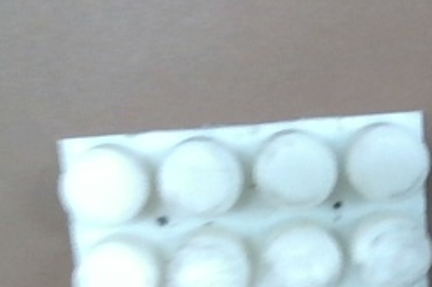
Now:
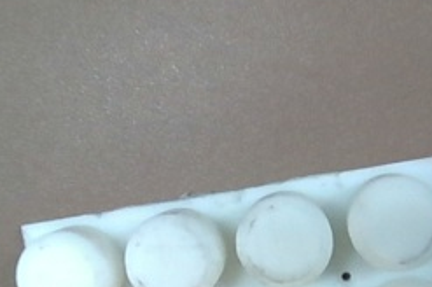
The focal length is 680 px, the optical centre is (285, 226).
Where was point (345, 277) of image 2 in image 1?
[337, 205]
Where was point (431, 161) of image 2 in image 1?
[418, 115]
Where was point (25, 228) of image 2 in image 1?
[62, 142]
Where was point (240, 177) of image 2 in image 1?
[255, 113]
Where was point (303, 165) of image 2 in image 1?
[310, 108]
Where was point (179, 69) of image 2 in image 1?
[210, 13]
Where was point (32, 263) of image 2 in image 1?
[78, 174]
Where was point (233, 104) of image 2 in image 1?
[255, 49]
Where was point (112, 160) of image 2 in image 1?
[144, 88]
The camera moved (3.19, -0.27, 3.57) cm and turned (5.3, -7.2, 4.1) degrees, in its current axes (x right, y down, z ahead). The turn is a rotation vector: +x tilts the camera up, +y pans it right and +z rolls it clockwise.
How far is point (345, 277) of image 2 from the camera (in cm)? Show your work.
Same point in image 1: (337, 205)
Lens distortion: small
Corrected for the turn = (337, 205) rotated by (-5.3, 7.2, -4.1) degrees = (425, 261)
Parallax in x = 425 - 345 = 80 px
Pixels from centre = 425 - 285 = 140 px
Depth = (focal length * move right - pixels from centre * move ahead) / parallax = (680 * 3.19 - 140 * 3.57) / 80 = (2169.2 - 499.8) / 80 = 1669.4 / 80 = 20.9 cm
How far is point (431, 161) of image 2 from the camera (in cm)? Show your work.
Same point in image 1: (418, 115)
Lens distortion: small
Corrected for the turn = (418, 115) rotated by (-5.3, 7.2, -4.1) degrees = (501, 164)
Parallax in x = 501 - 431 = 70 px
Pixels from centre = 501 - 285 = 216 px
Depth = (focal length * move right - pixels from centre * move ahead) / parallax = (680 * 3.19 - 216 * 3.57) / 70 = (2169.2 - 771.12) / 70 = 1398.08 / 70 = 20.0 cm
